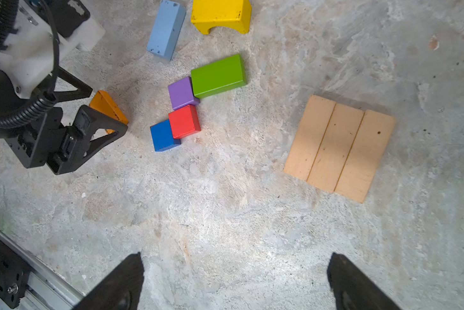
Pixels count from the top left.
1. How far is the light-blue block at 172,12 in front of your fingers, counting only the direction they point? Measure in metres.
0.233 m.
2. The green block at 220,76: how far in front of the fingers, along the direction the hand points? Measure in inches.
7.0 in.
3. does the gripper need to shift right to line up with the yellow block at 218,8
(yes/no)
No.
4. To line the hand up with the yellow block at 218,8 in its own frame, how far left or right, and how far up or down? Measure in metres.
Left by 0.014 m and up by 0.105 m.
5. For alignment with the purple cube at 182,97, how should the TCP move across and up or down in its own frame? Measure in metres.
Left by 0.058 m and up by 0.021 m.
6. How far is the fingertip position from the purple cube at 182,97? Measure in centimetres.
19.4 cm.
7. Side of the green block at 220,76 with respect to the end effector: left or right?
Left.
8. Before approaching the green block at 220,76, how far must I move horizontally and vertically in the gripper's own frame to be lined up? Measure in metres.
Left by 0.013 m and up by 0.044 m.
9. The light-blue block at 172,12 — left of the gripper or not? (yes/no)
Yes.
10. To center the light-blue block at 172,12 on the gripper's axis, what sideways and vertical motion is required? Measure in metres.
Left by 0.071 m and up by 0.104 m.
